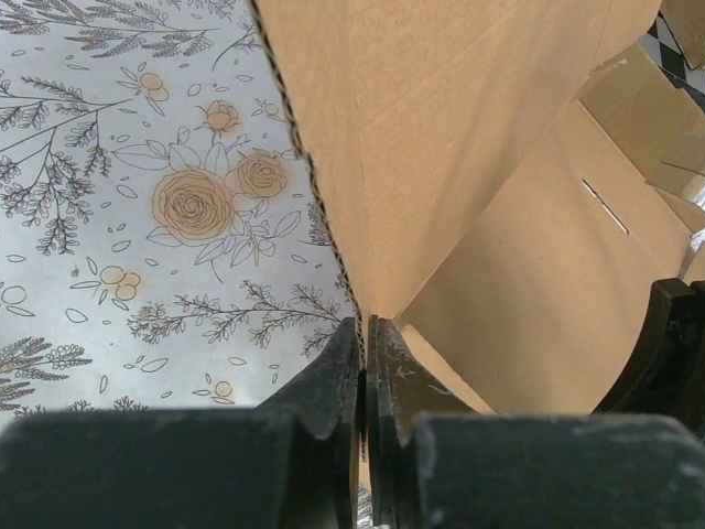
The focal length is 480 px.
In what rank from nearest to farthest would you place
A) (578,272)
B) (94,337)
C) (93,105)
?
(94,337)
(93,105)
(578,272)

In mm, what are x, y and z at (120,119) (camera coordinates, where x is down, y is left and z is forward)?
(-72, 115, 242)

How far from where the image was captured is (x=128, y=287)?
220mm

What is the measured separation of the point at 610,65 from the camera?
36.9cm

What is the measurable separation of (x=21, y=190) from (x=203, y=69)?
4.41 inches

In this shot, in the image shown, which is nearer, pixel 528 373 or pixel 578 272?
pixel 528 373

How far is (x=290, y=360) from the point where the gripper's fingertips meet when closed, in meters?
0.101

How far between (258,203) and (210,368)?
0.089 meters

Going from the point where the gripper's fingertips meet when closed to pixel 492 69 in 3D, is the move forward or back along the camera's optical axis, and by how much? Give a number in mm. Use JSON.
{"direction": "forward", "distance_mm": 22}

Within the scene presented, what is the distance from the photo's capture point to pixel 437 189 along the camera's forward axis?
0.587ft

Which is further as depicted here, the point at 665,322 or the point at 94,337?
the point at 94,337

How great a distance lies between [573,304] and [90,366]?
0.935ft

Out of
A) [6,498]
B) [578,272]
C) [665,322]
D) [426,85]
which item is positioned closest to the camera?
[6,498]

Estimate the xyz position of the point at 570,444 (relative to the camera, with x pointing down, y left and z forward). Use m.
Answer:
(0.012, -0.015, 0.031)

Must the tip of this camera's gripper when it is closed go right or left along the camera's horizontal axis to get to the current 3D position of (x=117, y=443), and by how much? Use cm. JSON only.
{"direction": "left", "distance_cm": 2.2}

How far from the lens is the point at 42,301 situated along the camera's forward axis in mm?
205

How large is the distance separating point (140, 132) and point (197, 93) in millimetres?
40

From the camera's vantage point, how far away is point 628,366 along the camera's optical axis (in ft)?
0.655

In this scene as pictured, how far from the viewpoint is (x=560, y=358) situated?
299mm

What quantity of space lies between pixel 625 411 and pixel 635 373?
0.054ft

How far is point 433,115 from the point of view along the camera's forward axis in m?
0.150

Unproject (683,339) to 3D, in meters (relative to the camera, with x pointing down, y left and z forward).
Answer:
(0.030, -0.131, 0.179)

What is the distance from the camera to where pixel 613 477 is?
0.096ft

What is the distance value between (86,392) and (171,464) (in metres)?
0.201

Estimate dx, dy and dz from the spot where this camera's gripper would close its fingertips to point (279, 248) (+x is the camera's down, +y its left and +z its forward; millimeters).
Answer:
(-29, 44, 105)

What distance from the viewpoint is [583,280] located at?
1.068 feet
